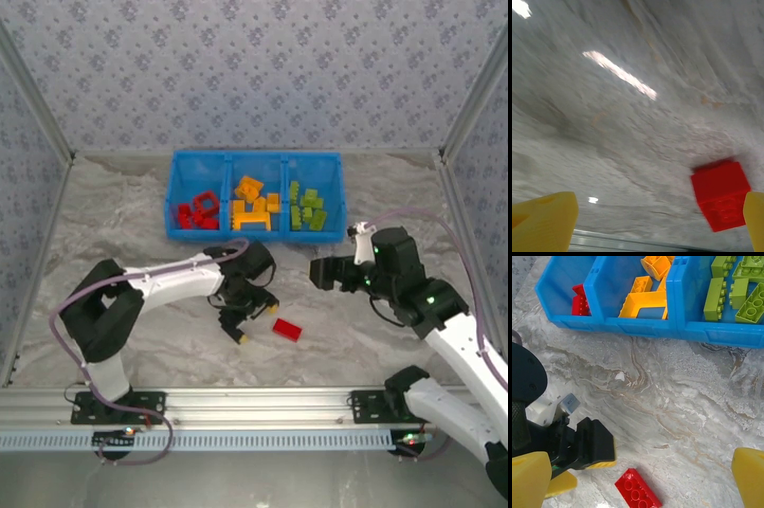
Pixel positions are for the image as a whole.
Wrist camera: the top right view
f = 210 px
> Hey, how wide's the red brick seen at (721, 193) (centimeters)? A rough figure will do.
About 3cm.
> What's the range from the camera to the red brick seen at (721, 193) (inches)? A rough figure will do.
Somewhere near 5in.
